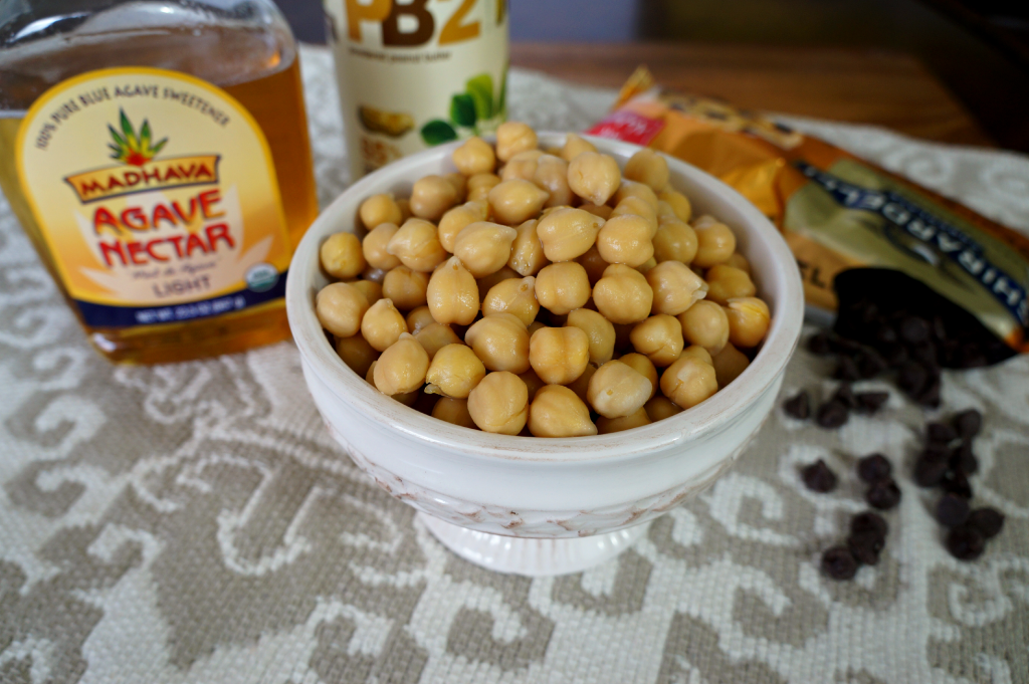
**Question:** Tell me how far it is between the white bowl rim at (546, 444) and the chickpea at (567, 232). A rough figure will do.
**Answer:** ~6cm

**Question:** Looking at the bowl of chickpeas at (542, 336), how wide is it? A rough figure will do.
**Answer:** ~11cm

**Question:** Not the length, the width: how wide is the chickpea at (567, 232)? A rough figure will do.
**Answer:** ~1cm

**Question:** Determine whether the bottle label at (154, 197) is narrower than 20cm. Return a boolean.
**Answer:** true

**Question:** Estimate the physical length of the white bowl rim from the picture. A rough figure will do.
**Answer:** ~10cm

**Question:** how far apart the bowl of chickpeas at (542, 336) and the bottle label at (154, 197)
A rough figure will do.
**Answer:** ~14cm

